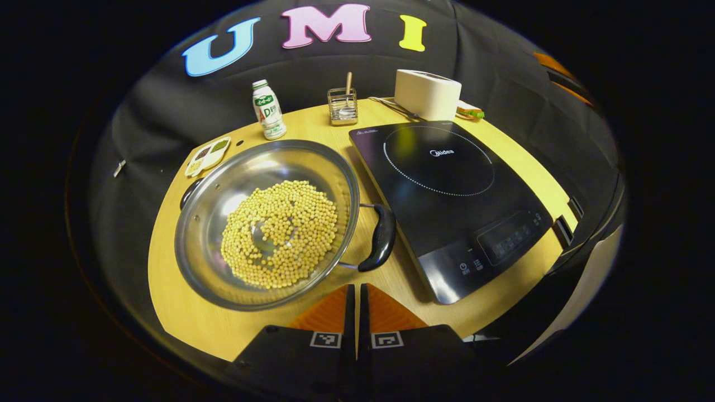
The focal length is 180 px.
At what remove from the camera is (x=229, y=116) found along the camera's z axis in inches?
19.45

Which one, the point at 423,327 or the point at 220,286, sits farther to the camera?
the point at 220,286

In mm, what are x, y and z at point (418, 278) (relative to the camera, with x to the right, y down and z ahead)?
(73, 102, 189)

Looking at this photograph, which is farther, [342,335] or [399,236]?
[399,236]

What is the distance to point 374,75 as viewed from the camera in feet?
1.959

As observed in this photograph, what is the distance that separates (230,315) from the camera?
0.514 feet

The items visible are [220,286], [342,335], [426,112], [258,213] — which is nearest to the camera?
[342,335]

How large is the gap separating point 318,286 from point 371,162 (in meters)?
0.202

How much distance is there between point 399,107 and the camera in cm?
53.5

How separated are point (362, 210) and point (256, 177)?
0.196m

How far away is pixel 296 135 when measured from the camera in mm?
437

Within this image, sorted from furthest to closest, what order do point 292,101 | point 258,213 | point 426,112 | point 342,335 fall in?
point 292,101 > point 426,112 > point 258,213 > point 342,335

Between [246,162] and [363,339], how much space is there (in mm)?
320

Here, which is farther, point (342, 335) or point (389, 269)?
point (389, 269)

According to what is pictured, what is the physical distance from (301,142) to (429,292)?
0.282 meters

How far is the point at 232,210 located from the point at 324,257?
19.0 centimetres

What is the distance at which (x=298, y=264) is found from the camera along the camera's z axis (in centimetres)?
19.8

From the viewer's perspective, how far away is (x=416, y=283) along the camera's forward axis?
18.6 cm

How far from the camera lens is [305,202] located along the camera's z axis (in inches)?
10.05

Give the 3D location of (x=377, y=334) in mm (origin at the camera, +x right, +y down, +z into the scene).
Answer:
(9, 70, 63)

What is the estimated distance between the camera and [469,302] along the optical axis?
158 mm

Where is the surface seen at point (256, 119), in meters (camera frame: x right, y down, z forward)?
(-0.412, -0.395, 0.568)

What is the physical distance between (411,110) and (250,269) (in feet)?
2.012
